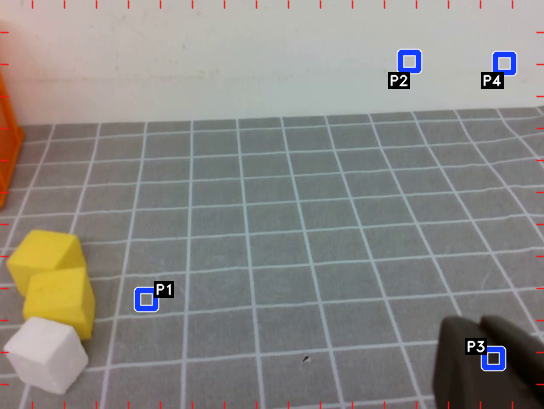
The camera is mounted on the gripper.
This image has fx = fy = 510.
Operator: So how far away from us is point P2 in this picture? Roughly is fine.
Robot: 569 millimeters
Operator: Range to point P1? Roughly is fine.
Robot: 387 millimeters
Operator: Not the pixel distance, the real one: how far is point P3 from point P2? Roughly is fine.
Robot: 526 millimeters
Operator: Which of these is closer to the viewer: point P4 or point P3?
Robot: Point P3
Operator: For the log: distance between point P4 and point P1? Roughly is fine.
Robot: 471 millimeters
